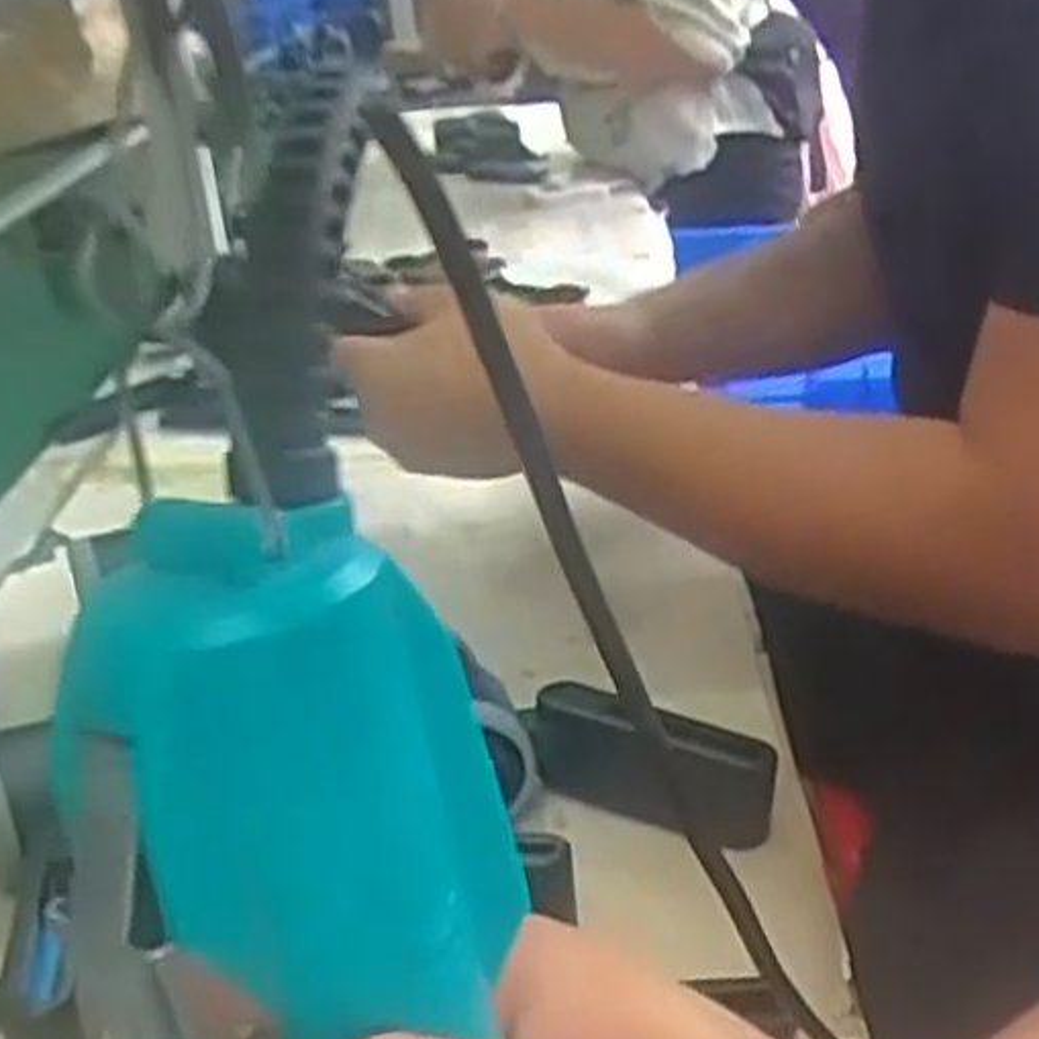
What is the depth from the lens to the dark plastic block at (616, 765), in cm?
55.7
